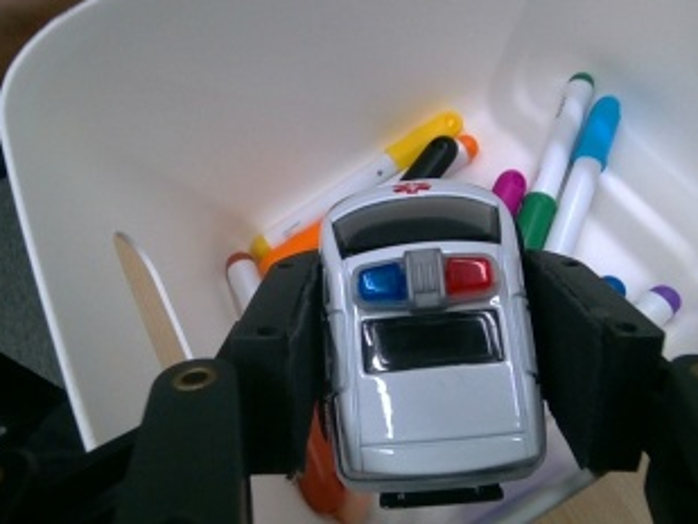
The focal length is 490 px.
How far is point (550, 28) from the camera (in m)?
0.26
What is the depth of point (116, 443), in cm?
6.7
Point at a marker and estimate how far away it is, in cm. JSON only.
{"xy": [590, 163], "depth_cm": 24.9}
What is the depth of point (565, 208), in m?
0.24
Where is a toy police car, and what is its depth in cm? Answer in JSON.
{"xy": [437, 421], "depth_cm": 8.0}
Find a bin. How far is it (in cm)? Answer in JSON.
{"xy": [204, 95], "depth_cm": 19.4}
